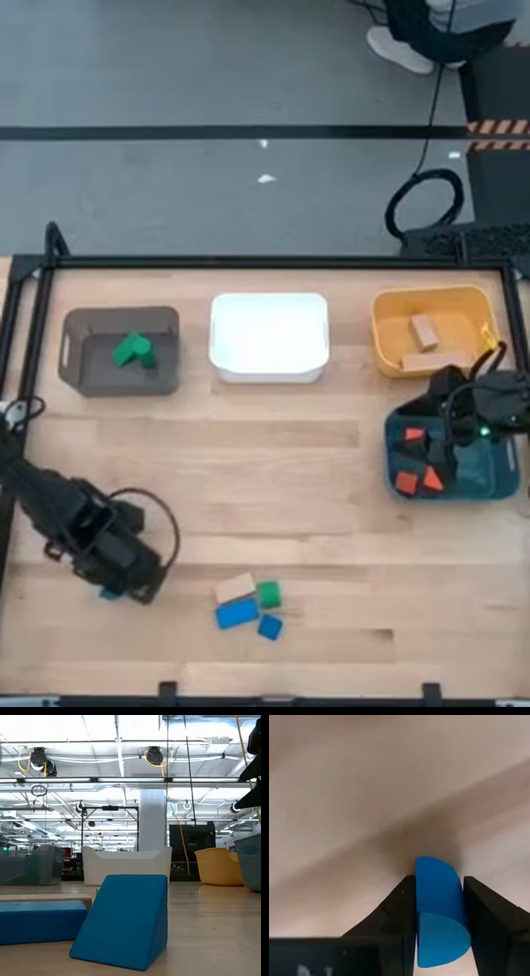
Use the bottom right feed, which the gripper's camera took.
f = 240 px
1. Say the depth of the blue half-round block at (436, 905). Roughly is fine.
Approx. 8 centimeters
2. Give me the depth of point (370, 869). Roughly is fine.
Approx. 10 centimeters
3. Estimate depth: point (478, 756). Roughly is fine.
Approx. 8 centimeters
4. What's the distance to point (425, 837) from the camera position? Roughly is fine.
Approx. 10 centimeters
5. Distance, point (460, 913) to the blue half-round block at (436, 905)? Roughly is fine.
Approx. 1 centimeter
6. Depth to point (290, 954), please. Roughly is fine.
Approx. 4 centimeters
